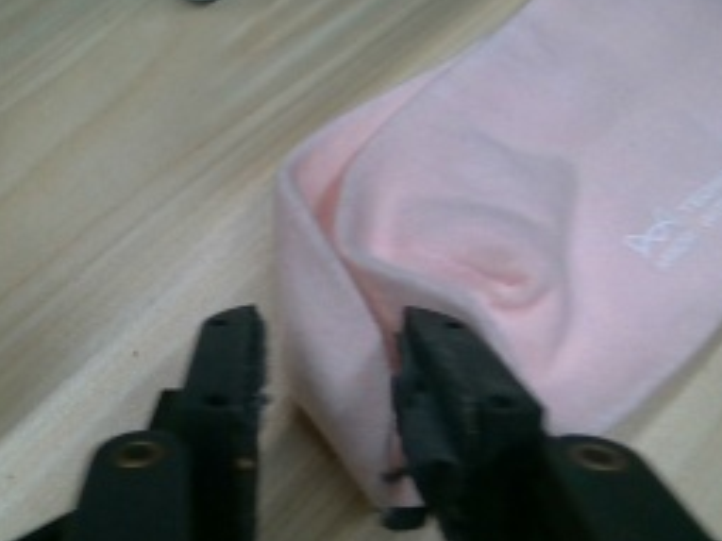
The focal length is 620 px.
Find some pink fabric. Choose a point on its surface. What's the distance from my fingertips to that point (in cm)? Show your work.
Where the fingertips would meet: at (329, 369), depth ≈ 11.4 cm
Pink fabric: at (567, 194), depth ≈ 12.7 cm
Forward = object depth - fingertip depth = 12.7 - 11.4 = 1.3 cm
Right of the fingertips ≈ 5.1 cm
Down from the fingertips ≈ -3.5 cm
Total distance = √(forward² + right² + down²) = √(1.3² + 5.1² + (-3.5)²) = 6.3 cm
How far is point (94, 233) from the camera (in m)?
0.14
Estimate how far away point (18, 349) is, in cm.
12.6
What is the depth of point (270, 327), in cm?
12.6
